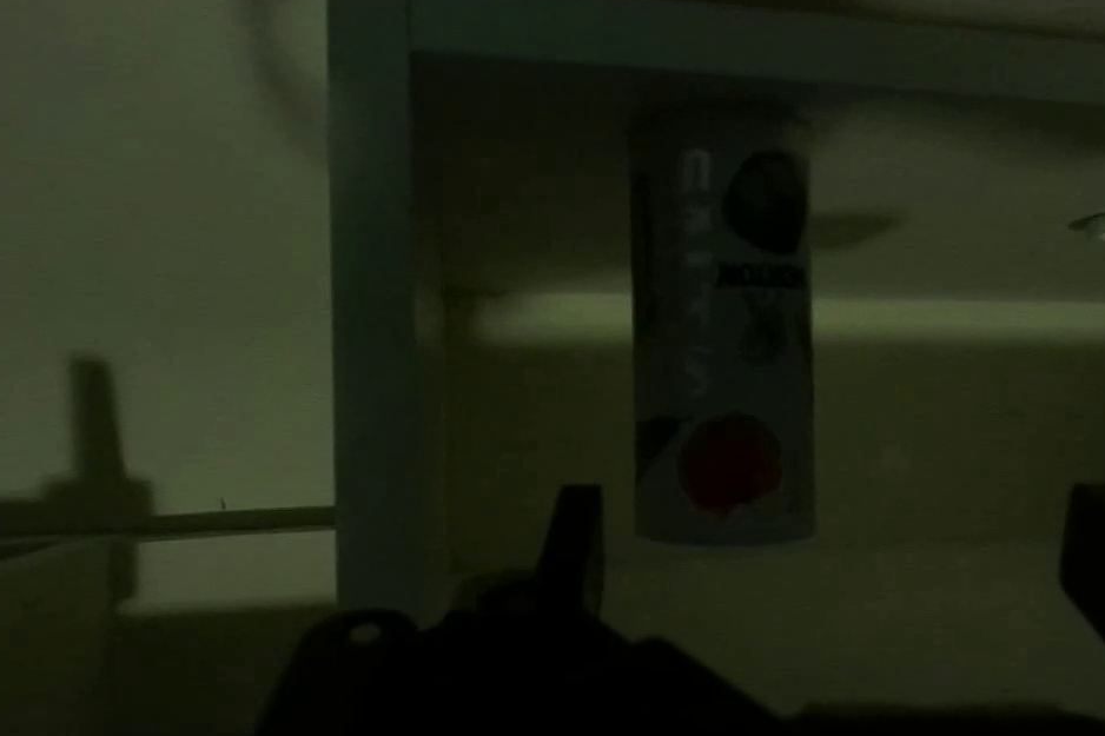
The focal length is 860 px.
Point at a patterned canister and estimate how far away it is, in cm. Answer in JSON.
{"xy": [722, 324], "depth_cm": 17.6}
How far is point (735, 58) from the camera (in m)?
0.158
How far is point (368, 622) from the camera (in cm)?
10.8
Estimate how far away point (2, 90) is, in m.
0.477
